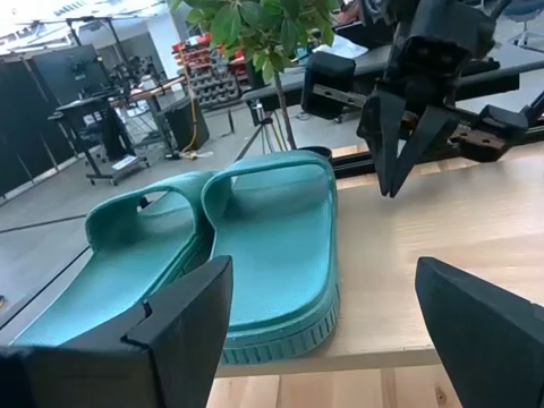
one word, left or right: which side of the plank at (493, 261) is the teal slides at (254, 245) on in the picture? left
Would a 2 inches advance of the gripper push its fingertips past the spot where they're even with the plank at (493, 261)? no
